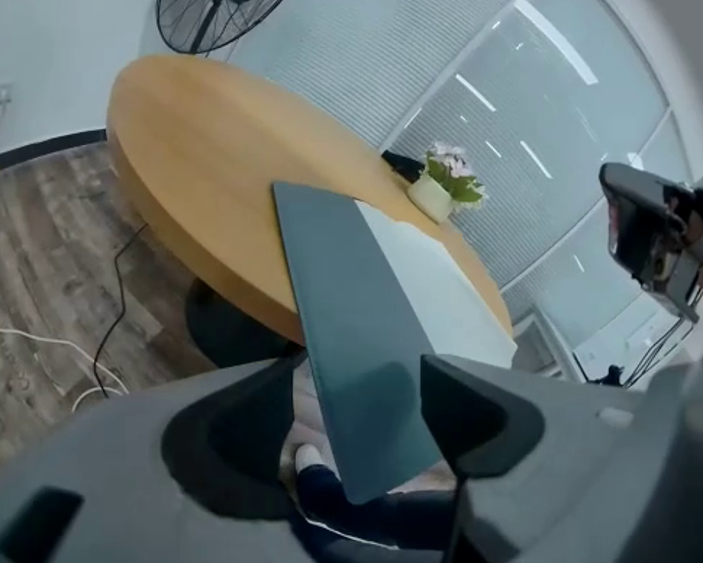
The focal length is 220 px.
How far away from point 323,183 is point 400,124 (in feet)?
3.039

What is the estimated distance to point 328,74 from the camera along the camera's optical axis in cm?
78.9

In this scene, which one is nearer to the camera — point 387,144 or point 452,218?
point 387,144

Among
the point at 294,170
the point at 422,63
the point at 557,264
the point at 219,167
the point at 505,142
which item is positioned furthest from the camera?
the point at 557,264

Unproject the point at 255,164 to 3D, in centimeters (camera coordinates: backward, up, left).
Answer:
(-16.5, 9.9, 8.4)

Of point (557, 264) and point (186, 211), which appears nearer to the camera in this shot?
point (186, 211)

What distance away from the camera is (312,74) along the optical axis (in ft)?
2.623

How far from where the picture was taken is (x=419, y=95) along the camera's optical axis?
77.0cm

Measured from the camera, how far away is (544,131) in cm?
70.3

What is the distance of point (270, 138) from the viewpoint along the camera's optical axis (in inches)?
8.70

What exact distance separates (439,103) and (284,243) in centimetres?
111.9

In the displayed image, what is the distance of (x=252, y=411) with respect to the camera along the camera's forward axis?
0.069 meters

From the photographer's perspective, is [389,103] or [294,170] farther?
[389,103]

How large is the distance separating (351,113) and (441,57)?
515 millimetres

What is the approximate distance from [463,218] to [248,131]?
113.5 centimetres

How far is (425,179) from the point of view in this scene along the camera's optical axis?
0.490 meters

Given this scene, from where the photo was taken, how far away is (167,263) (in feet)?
2.457

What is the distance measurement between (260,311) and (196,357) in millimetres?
759

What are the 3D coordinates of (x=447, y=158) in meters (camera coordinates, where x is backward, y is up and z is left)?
(-0.455, 0.295, -0.235)

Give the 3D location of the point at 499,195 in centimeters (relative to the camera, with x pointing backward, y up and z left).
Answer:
(-94.6, 43.1, -77.1)

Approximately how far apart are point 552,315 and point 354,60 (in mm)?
2036

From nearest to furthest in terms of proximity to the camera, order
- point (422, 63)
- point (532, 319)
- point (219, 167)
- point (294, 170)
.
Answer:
1. point (219, 167)
2. point (294, 170)
3. point (422, 63)
4. point (532, 319)

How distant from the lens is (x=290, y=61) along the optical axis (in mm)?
770
